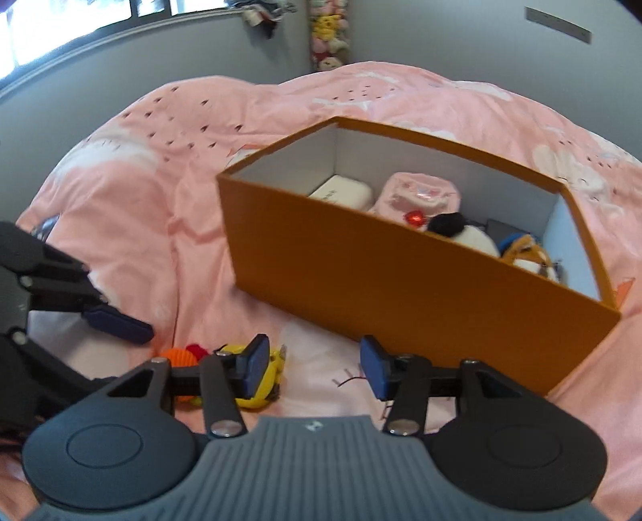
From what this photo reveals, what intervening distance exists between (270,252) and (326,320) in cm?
7.0

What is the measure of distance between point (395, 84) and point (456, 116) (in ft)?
1.611

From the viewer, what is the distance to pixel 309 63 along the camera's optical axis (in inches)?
70.94

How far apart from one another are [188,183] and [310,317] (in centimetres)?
27.5

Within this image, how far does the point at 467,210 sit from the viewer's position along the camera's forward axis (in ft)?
1.091

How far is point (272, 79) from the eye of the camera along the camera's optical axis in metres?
1.632

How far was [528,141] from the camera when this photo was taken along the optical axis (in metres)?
0.411

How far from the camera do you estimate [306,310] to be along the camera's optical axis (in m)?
0.245

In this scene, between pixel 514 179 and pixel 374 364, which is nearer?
pixel 374 364

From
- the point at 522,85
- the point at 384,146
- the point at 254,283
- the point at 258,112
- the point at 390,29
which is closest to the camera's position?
the point at 254,283

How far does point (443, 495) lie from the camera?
0.109ft

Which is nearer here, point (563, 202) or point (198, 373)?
point (198, 373)

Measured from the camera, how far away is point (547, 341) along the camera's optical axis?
0.480 ft

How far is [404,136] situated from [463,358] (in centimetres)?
25.5

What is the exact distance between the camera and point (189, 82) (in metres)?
0.488

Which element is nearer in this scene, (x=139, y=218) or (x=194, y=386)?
(x=194, y=386)

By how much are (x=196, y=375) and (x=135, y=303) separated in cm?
17.1

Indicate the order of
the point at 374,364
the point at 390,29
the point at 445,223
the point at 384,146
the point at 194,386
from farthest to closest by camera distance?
the point at 390,29 → the point at 384,146 → the point at 445,223 → the point at 374,364 → the point at 194,386

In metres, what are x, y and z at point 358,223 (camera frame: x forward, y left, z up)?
(0.173, -0.024, 0.026)

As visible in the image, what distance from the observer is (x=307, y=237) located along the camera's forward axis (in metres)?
0.198

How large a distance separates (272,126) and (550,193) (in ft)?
1.466

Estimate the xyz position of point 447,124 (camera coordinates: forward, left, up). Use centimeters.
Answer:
(42.0, -21.6, 23.9)

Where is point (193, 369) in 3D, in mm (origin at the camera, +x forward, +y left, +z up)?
(92, 42, -34)
